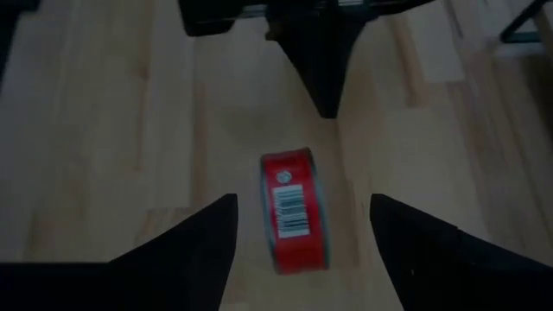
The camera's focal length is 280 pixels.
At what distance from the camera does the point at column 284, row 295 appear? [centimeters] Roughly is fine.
22 centimeters

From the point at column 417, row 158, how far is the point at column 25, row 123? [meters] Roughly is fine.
0.37 meters

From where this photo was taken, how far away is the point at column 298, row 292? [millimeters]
220 millimeters

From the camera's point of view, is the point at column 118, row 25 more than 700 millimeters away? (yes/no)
no

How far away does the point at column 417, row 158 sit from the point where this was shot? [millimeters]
253 millimeters

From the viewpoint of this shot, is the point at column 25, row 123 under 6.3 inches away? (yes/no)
no

